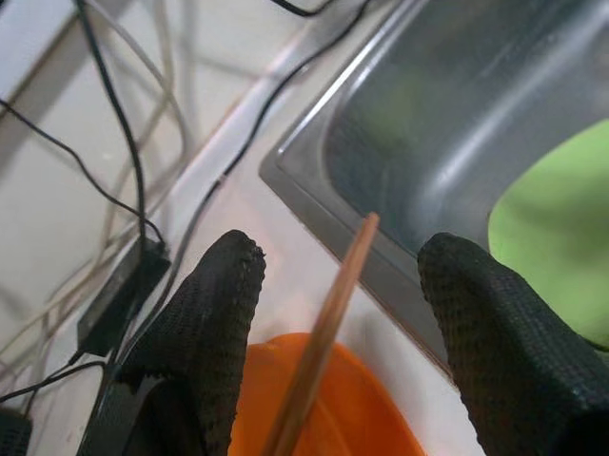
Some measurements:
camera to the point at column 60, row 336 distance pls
45.5 centimeters.
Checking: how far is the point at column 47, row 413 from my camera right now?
44.1 centimeters.
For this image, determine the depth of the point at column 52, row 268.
42.4 centimeters.
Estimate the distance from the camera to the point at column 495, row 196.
39.5 centimeters.
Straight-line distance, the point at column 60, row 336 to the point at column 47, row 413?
8.6 centimeters.
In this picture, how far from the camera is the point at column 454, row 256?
8.5 centimeters.
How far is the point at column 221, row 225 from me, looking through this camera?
38.9 centimeters.
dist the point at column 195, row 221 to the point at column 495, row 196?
31.9 centimeters.
